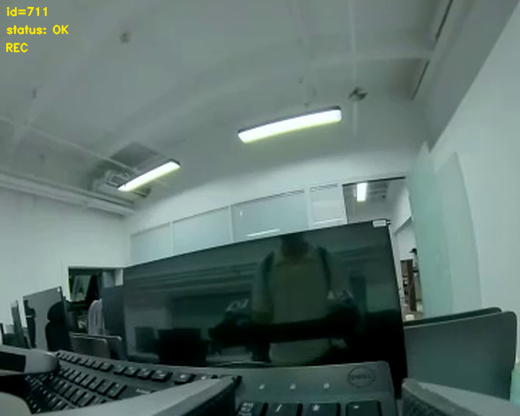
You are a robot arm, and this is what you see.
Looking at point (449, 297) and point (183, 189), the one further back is point (183, 189).
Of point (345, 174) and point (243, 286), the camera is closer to point (243, 286).
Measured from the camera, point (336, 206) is 2.8 metres away.
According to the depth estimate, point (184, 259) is 0.4 metres from the camera.
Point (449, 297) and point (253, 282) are 2.2 metres apart.
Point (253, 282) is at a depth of 0.4 metres.
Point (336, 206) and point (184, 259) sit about 2.6 metres from each other.
